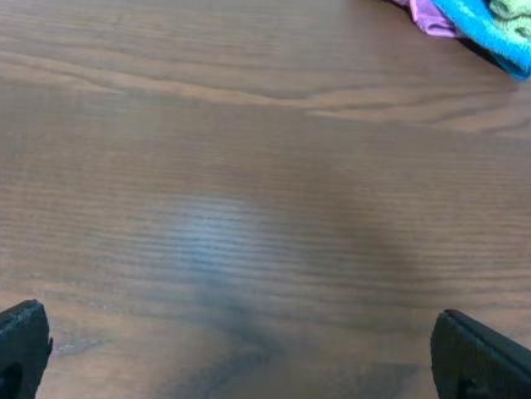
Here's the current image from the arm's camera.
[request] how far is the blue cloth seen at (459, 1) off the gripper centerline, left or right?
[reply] It's 8.2 in right.
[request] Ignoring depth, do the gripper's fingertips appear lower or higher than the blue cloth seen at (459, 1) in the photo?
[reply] In the photo, the gripper's fingertips appear lower than the blue cloth seen at (459, 1).
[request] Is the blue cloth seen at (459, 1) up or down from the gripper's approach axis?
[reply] Go up.
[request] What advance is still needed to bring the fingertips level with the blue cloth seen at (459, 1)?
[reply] 13.6 in.
